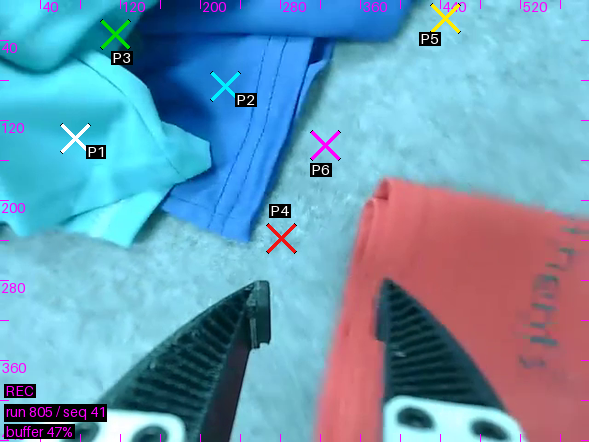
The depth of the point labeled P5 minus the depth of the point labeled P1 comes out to 4.0 cm.
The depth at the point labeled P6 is 19.1 cm.
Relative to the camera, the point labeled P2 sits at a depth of 17.9 cm.
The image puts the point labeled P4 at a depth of 18.8 cm.
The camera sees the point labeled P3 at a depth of 15.2 cm.
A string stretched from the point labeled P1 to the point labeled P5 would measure 17.0 cm.
